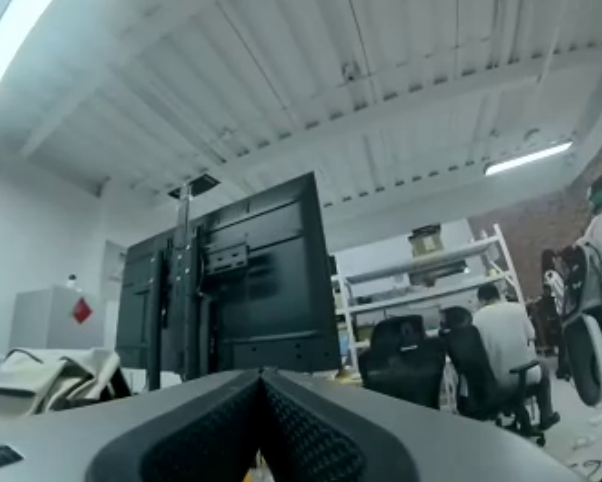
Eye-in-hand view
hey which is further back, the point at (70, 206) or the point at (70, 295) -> The point at (70, 206).
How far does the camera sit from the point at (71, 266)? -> ~2.04 m.
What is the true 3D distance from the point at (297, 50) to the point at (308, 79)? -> ~0.28 m.
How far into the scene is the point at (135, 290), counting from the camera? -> ~1.14 m.
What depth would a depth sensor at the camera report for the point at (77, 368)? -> ~0.40 m.
